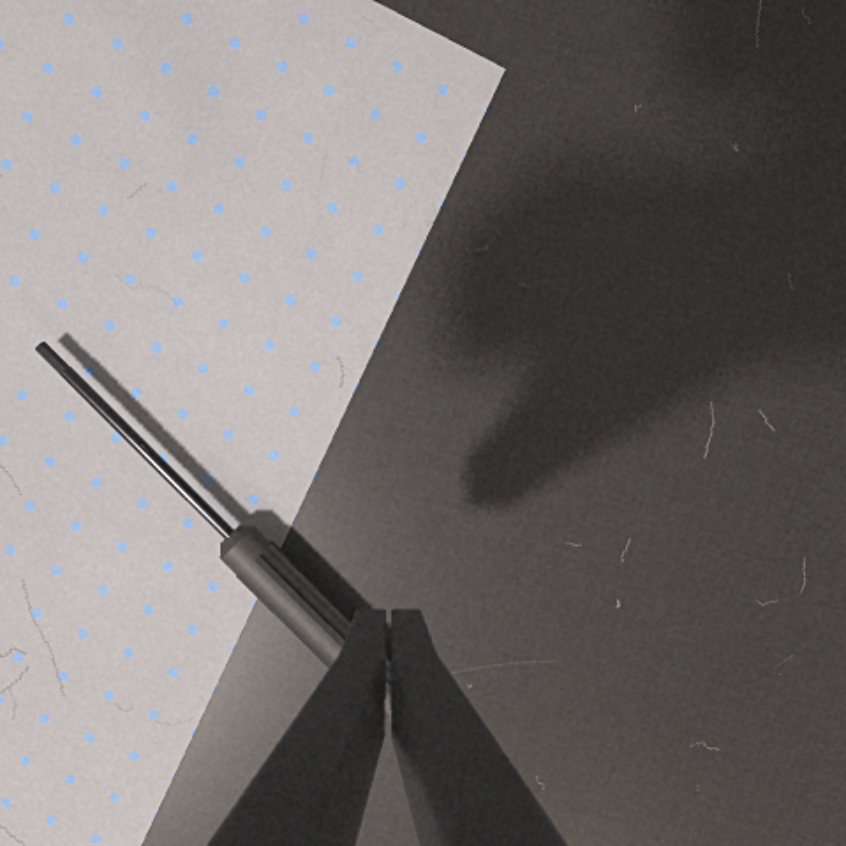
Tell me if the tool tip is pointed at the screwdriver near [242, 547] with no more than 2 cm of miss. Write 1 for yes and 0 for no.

0

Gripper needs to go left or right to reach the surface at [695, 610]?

right

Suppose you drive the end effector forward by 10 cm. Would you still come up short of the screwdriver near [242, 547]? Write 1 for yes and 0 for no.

0

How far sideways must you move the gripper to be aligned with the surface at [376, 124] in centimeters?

left 0.3 cm

